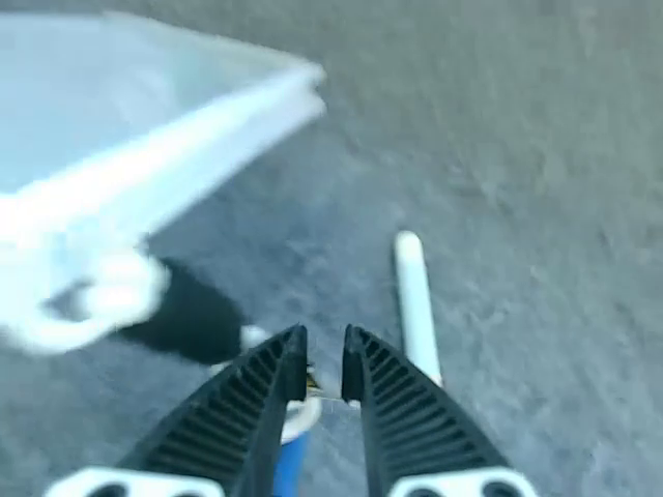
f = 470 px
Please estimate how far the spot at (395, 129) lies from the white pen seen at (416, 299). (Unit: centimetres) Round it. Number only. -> 9
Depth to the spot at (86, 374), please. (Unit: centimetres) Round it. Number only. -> 20
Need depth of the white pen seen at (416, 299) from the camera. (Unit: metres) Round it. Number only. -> 0.20
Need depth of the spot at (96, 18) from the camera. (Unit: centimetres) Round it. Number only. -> 28
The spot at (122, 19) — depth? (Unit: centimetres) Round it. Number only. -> 28
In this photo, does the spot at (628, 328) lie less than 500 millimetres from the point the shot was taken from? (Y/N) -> Y
